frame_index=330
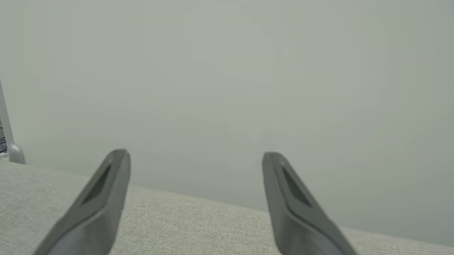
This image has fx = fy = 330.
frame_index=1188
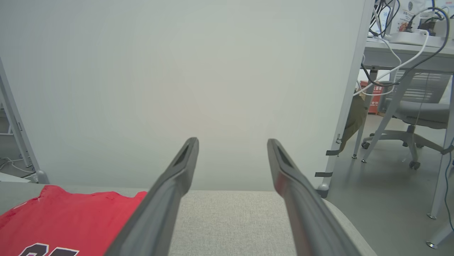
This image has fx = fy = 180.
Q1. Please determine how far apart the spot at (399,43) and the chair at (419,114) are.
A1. 37.3 inches

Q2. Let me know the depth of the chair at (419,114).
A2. 43.1 inches

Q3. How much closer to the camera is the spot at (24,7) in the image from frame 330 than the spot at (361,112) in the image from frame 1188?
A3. 11.8 inches

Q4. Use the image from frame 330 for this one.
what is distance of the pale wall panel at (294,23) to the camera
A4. 18.3 inches

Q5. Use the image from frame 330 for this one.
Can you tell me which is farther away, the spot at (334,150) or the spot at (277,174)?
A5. the spot at (334,150)

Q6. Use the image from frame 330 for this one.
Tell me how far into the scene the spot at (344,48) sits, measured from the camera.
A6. 18.1 inches

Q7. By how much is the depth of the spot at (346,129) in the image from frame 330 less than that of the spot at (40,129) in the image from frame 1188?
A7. 5.5 inches

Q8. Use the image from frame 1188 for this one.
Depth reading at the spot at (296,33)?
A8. 19.0 inches

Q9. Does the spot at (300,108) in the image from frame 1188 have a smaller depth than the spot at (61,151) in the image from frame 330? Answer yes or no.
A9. yes

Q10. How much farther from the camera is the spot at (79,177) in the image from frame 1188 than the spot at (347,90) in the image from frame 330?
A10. 8.8 inches

